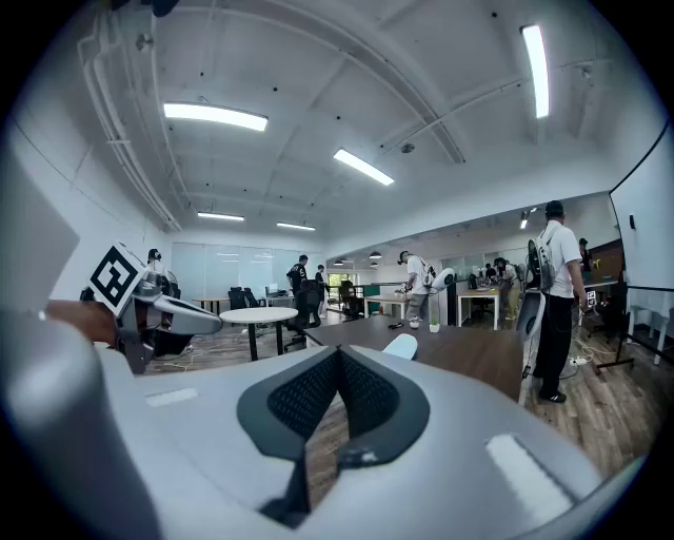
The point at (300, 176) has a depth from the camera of 3.53 metres.
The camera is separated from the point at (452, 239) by 4.79 metres.
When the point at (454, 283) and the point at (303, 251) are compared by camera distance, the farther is the point at (303, 251).
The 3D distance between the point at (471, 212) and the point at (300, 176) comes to 3.77 metres.
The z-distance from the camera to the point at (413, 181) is 3.26 metres.
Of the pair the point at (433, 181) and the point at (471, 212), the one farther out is the point at (433, 181).
